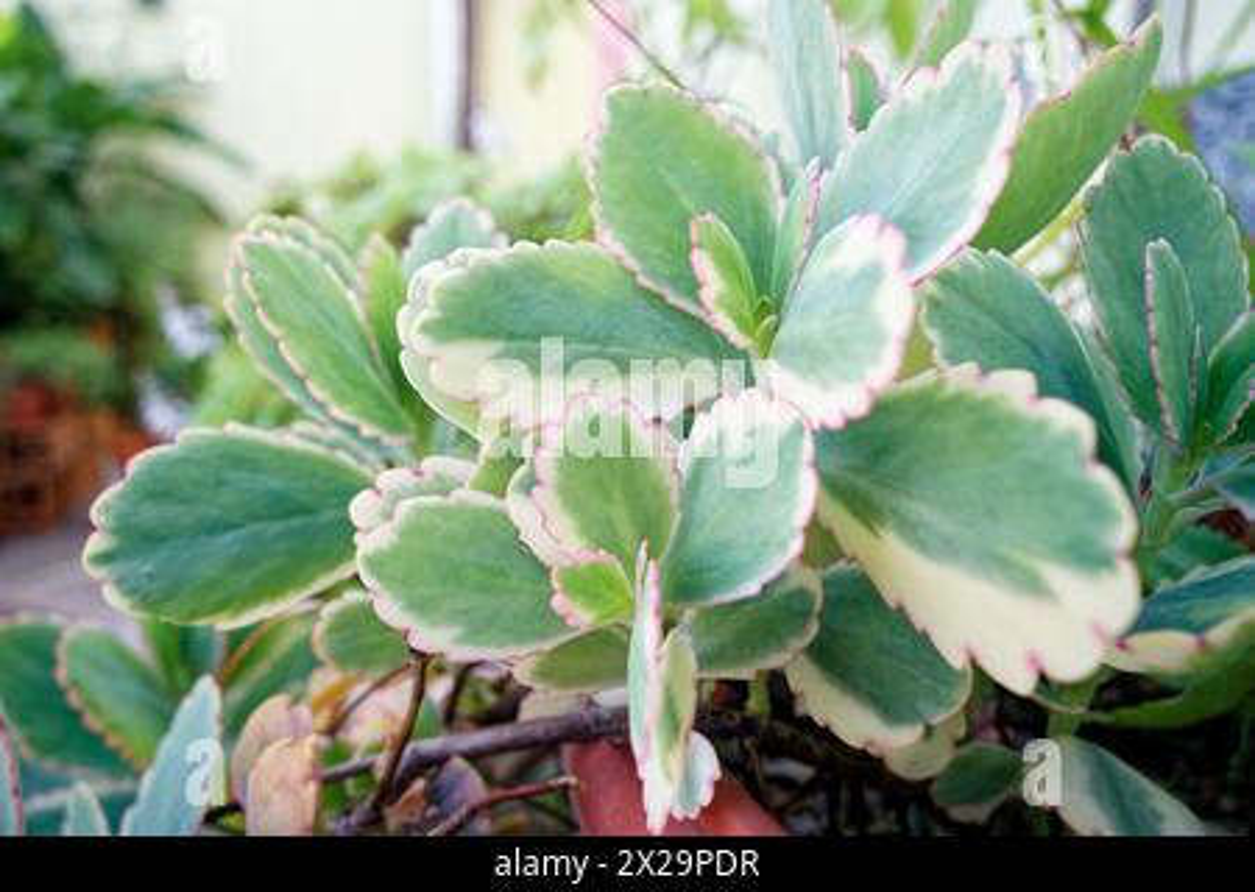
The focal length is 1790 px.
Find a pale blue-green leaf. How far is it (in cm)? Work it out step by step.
Position in the image: (988, 522)
Endpoints: (877, 408), (1108, 645)
Size in the image = √((1108 - 877)² + (645 - 408)²) = 331 px
Physical size ≈ 4.5 cm
Depth = focal length × physical size / size in the image = 1790 × 4.5 / 331 = 24.3 cm
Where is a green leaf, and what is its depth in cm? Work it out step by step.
Position in the image: (553, 335)
Endpoints: (402, 327), (737, 355)
Size in the image = √((737 - 402)² + (355 - 327)²) = 336 px
Physical size ≈ 5.2 cm
Depth = focal length × physical size / size in the image = 1790 × 5.2 / 336 = 27.7 cm
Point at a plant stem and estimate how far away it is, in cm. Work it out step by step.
Position in the image: (402, 737)
Endpoints: (377, 812), (428, 656)
Size in the image = √((428 - 377)² + (812 - 656)²) = 164 px
Physical size ≈ 3.1 cm
Depth = focal length × physical size / size in the image = 1790 × 3.1 / 164 = 33.8 cm
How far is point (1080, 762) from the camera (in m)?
0.308
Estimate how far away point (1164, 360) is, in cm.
28.2
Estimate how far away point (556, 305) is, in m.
0.281
